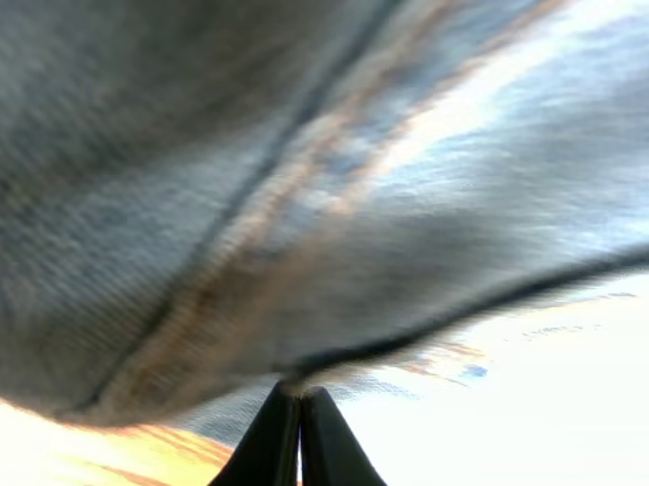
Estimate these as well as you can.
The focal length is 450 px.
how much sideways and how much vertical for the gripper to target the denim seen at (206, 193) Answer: To center the denim seen at (206, 193) on the tool axis, the gripper moves 1.9 centimetres left and 4.2 centimetres up.
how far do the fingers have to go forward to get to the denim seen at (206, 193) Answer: Projected onto the approach axis, the distance from the fingertips to the denim seen at (206, 193) comes to 1.4 centimetres.
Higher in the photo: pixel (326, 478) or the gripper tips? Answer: The gripper tips are higher in the photo.
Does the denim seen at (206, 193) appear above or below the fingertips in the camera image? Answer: In the camera image, the denim seen at (206, 193) is above the fingertips.
